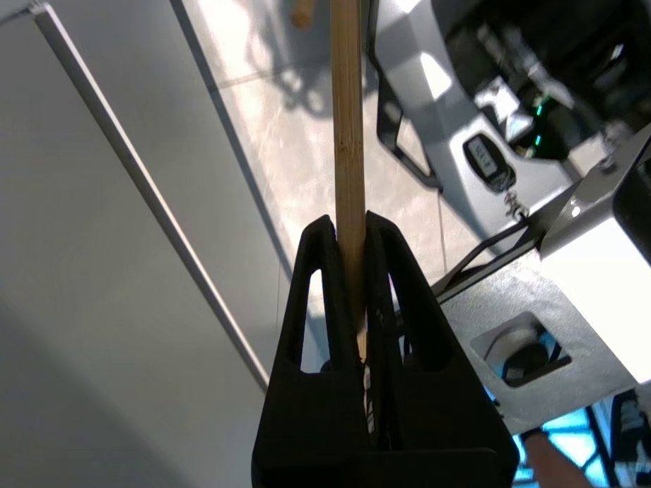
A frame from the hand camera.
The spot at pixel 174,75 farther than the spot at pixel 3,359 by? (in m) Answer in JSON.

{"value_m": 0.386}

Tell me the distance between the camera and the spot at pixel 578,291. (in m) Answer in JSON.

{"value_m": 0.316}

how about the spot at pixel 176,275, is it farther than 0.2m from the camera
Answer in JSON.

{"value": true}

